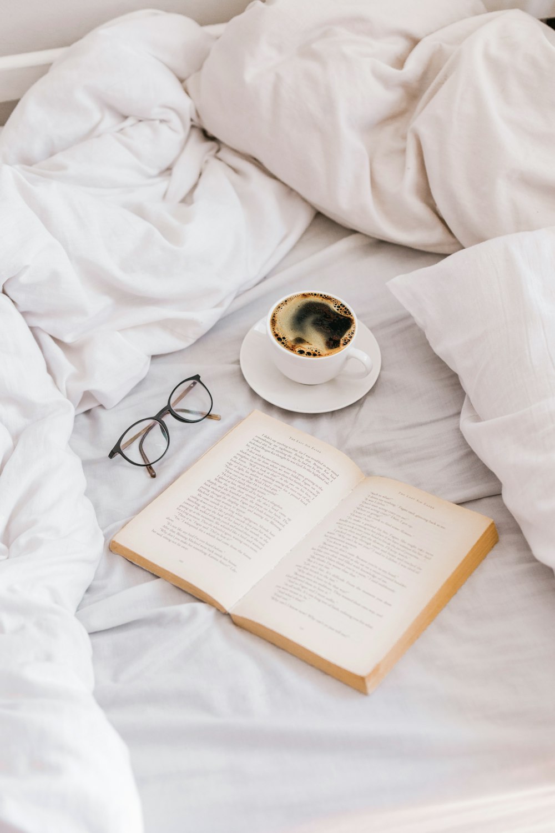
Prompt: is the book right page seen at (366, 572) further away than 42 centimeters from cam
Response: Yes.

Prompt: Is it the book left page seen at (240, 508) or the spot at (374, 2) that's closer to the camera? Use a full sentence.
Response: When the book left page seen at (240, 508) and the spot at (374, 2) are compared by distance to the camera, the closer is the book left page seen at (240, 508).

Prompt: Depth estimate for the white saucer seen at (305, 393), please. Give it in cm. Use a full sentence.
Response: Looking through the camera, the white saucer seen at (305, 393) is about 90.3 centimeters away.

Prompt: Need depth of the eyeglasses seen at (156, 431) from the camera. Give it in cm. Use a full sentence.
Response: Seen from the camera, the eyeglasses seen at (156, 431) lies at a depth of 88.9 centimeters.

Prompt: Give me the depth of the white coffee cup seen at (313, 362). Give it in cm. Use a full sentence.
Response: The distance between the lens and the white coffee cup seen at (313, 362) is 87.1 centimeters.

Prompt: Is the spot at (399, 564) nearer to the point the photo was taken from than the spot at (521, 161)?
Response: Yes.

